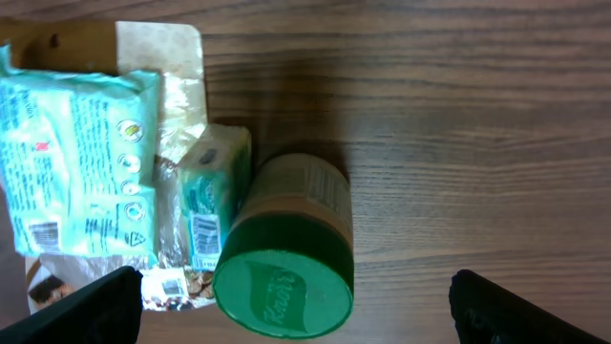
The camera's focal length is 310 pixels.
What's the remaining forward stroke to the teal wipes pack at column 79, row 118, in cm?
About 7.9 cm.
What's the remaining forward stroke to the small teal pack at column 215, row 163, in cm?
About 6.7 cm.
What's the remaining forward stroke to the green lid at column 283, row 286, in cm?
About 3.2 cm.
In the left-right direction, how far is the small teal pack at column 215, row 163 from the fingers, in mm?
Left by 43 mm.
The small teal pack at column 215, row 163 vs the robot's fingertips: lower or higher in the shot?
Higher.
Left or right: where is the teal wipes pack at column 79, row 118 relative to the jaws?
Left.
